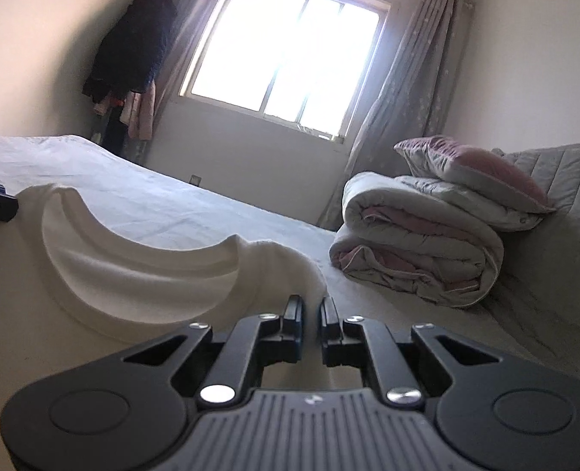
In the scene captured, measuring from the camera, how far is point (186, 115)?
86.60 inches

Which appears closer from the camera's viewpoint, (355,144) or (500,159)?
(500,159)

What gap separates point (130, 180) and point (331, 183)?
1506 mm

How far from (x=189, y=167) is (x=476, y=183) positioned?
199.2cm

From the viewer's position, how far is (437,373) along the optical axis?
0.211ft

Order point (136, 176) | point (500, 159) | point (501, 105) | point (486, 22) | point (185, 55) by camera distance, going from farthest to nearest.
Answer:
point (185, 55) → point (486, 22) → point (501, 105) → point (136, 176) → point (500, 159)

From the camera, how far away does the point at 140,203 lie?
778 millimetres

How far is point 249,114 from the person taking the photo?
2.189 metres

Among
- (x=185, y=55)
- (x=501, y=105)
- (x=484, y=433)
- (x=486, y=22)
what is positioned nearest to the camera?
(x=484, y=433)

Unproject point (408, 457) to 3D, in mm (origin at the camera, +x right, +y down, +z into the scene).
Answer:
(19, 37, 41)

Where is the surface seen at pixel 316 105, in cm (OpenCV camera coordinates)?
(18.9, -98.1, 226.5)

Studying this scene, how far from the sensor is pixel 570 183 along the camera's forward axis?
655mm

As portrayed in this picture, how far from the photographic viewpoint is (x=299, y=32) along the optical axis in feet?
7.021

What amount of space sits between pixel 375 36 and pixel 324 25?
0.407m

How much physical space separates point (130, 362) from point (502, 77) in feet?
6.369

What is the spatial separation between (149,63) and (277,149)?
1137 millimetres

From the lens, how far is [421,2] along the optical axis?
1790 millimetres

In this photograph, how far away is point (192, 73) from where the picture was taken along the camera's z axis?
2.197 m

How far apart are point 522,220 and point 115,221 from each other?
3.420 feet

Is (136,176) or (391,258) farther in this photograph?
(136,176)

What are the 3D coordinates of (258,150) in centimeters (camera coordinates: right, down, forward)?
(-22.6, -60.7, 222.1)

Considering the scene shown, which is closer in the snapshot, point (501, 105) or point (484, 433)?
point (484, 433)

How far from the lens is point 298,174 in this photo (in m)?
2.228
